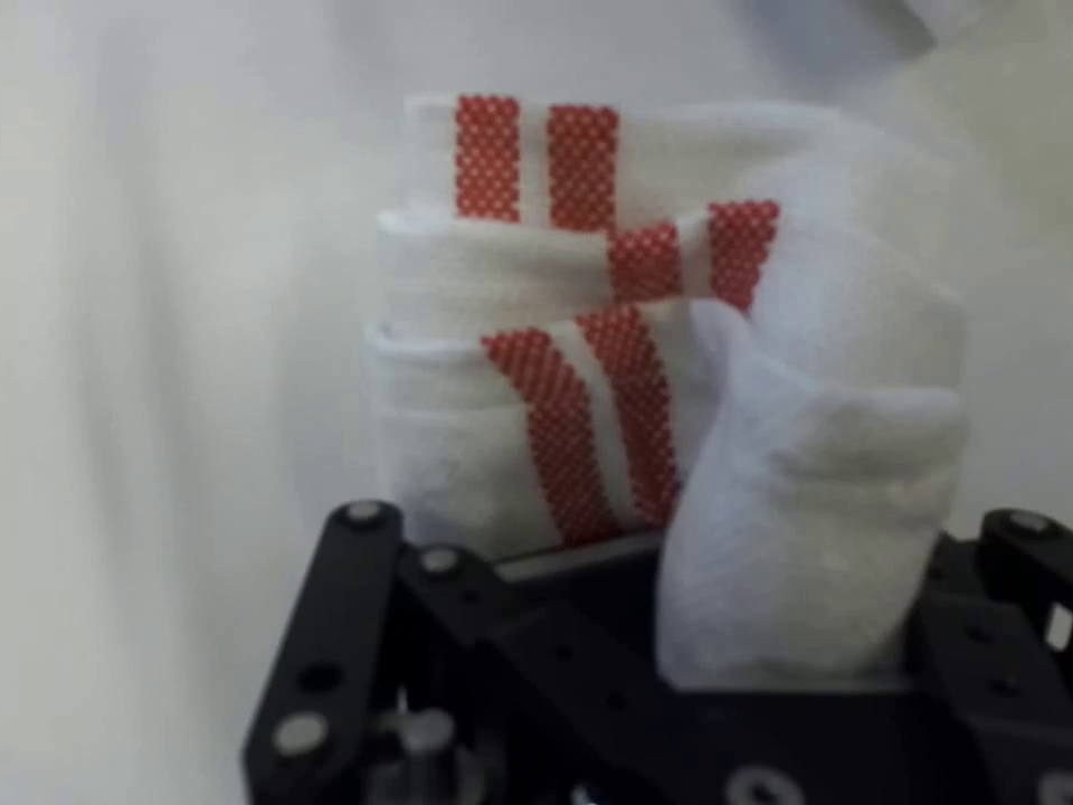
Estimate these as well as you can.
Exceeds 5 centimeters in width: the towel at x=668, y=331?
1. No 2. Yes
2.
